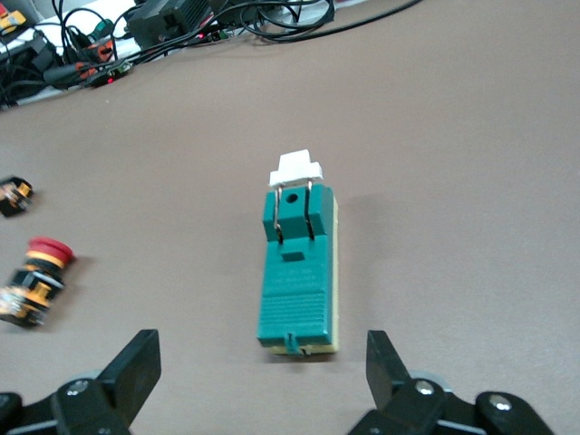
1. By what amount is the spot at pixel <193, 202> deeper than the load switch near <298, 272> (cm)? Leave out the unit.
12.6
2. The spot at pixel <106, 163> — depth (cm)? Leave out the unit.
45.1
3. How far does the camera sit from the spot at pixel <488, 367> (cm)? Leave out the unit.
18.2
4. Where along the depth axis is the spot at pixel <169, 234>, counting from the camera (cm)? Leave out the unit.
32.7
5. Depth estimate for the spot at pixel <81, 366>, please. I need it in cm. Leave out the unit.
26.3
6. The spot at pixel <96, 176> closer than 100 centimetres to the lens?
Yep
